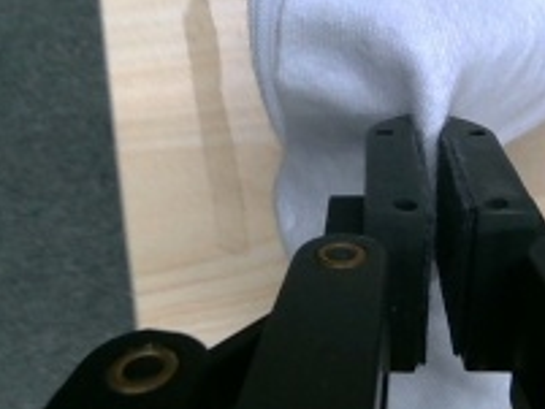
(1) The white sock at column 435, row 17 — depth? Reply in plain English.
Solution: The distance between the camera and the white sock at column 435, row 17 comes out to 11.3 centimeters.
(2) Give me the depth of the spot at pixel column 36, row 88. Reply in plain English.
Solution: The estimated depth of the spot at pixel column 36, row 88 from the camera is 86.6 centimeters.
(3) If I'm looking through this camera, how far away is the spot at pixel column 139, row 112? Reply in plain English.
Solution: From the viewpoint of this photo, the spot at pixel column 139, row 112 is 19.4 centimeters away.
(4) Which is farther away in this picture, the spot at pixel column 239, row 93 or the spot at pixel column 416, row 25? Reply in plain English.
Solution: Between the spot at pixel column 239, row 93 and the spot at pixel column 416, row 25, the object deeper in the scene is the spot at pixel column 239, row 93.
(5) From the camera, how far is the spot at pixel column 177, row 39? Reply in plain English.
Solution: From where the picture was taken, the spot at pixel column 177, row 39 is about 19.5 centimeters away.
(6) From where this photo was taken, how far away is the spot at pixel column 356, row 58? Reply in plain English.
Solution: Along the camera's viewing axis, the spot at pixel column 356, row 58 is 11.8 centimeters out.
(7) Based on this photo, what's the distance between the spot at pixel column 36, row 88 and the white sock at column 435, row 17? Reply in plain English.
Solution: The straight-line distance between the spot at pixel column 36, row 88 and the white sock at column 435, row 17 is 83.9 centimeters.
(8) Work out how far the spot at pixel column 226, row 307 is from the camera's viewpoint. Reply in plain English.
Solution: The camera is separated from the spot at pixel column 226, row 307 by 18.7 centimeters.
